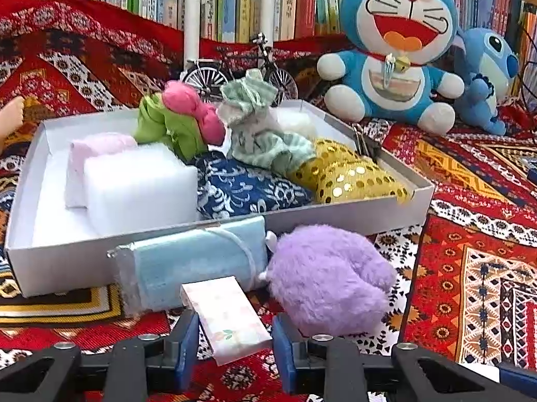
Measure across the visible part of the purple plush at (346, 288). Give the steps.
Real size: about 6.6 cm
Edge pixels: (267, 267), (389, 300)
Size in pixels = sqrt((389 - 267)^2 + (300 - 267)^2) = 126 px
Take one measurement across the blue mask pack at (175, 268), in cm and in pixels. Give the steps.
Real size: about 8.3 cm
Edge pixels: (117, 283), (265, 247)
Size in pixels = sqrt((265 - 117)^2 + (283 - 247)^2) = 152 px
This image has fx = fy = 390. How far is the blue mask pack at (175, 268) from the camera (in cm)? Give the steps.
Distance from the camera = focal length * real size / size in pixels = 390 * 8.3 / 152 = 21.3 cm
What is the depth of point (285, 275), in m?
0.193
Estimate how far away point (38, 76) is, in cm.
40.7
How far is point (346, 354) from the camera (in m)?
0.093
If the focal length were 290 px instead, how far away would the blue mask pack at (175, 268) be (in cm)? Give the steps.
Distance from the camera = focal length * real size / size in pixels = 290 * 8.3 / 152 = 15.8 cm
